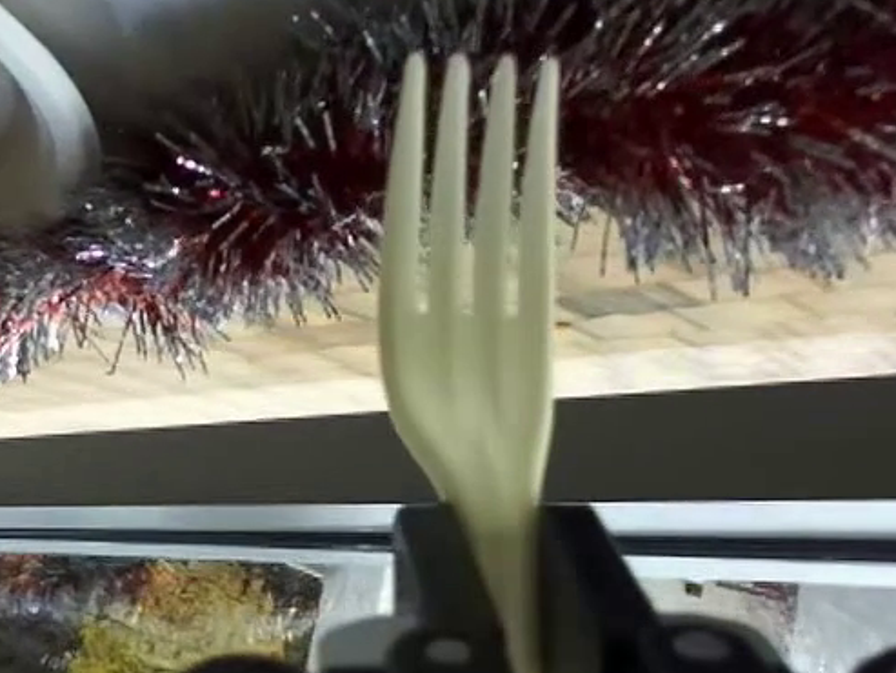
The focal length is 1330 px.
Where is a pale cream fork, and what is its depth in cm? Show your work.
Location: (471, 315)
Opposite edges: (388, 400), (553, 400)
Size in the image = 553 − 388 = 165 px
Real size ≈ 2.1 cm
Depth = focal length × real size ÷ size in the image = 1330 × 2.1 ÷ 165 = 16.9 cm
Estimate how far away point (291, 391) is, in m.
0.642
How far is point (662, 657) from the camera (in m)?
0.125
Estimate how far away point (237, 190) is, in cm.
37.6
